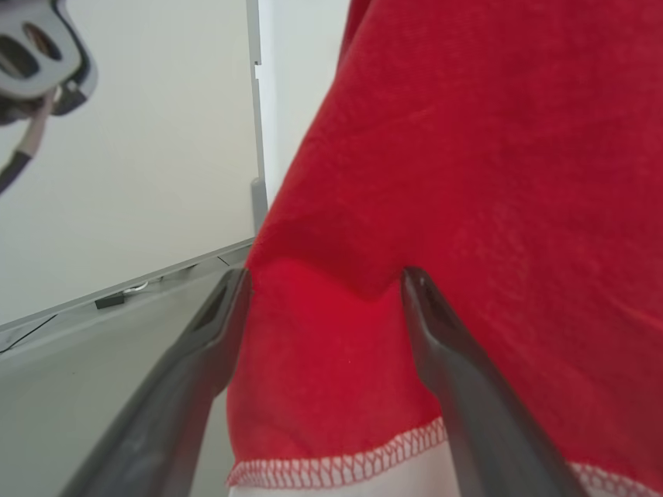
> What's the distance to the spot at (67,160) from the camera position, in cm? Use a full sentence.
The spot at (67,160) lies at roughly 69.3 centimetres from the camera.
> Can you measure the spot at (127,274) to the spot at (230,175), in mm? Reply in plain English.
Straight-line distance, the spot at (127,274) to the spot at (230,175): 324 millimetres.
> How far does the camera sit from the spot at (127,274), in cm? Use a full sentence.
In this image, the depth of the spot at (127,274) is roughly 84.9 centimetres.
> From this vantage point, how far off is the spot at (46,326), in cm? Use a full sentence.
The spot at (46,326) appears at a camera distance of 82.6 centimetres.
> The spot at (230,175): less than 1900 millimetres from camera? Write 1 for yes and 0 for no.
1
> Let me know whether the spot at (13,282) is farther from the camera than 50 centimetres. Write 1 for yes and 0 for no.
1
